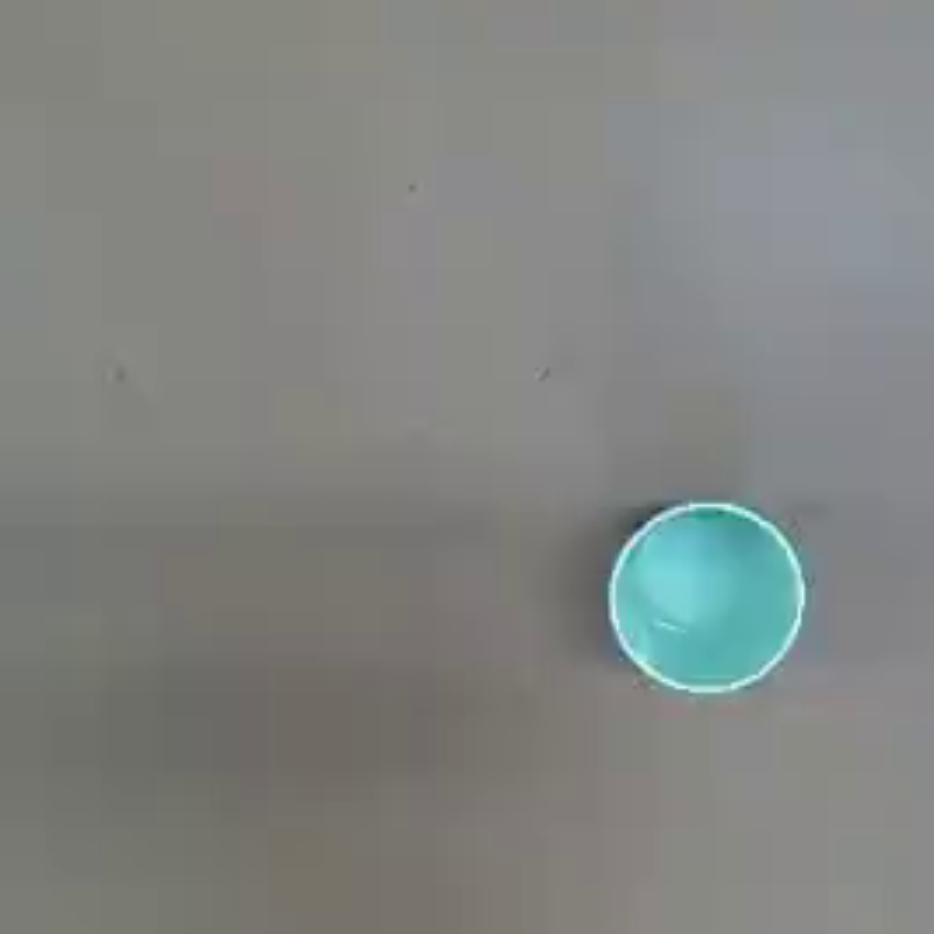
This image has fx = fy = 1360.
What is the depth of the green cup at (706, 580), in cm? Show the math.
True span ≈ 8.4 cm
Edge pixels: (706, 505), (706, 694)
Span in pixels = 694 − 505 = 189 px
Distance from the camera = focal length × true span / span in pixels = 1360 × 8.4 / 189 = 60.4 cm
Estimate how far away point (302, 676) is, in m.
0.627
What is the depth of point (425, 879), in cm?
63.8
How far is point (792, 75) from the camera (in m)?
0.593
